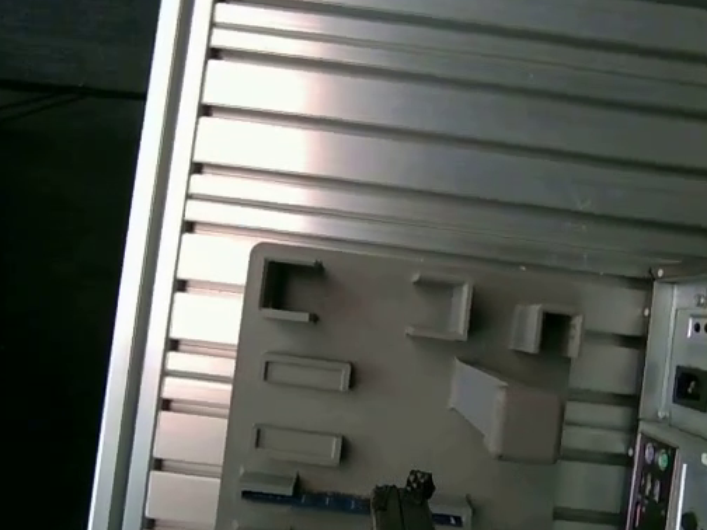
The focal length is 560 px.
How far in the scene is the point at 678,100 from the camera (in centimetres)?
37.8

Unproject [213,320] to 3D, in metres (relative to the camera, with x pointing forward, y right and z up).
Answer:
(0.371, -0.093, -0.037)

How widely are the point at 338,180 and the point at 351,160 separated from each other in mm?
16

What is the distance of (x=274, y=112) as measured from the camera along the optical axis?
1.254 ft

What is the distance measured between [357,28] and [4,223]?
1101mm

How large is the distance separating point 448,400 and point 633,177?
0.196 meters

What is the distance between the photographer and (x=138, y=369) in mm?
371

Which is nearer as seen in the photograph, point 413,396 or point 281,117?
point 413,396

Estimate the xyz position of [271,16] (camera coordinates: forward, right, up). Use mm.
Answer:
(388, -56, 170)

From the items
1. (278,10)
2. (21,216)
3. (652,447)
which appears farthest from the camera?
(21,216)

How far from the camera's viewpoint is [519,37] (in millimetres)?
383

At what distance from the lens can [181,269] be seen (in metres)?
0.374

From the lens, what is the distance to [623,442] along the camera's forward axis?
1.184 ft

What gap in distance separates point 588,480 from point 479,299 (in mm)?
141

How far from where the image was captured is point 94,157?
119.6cm

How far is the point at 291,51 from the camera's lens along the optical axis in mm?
386

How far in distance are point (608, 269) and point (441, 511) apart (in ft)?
0.632

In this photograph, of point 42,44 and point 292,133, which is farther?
point 42,44

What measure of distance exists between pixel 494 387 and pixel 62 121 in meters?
1.239

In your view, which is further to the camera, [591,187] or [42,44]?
[42,44]

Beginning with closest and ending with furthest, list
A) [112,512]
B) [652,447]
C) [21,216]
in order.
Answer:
[652,447], [112,512], [21,216]

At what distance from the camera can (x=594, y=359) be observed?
36.6 centimetres

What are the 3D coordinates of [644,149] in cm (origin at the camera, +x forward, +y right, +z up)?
(37.6, 19.8, 7.8)
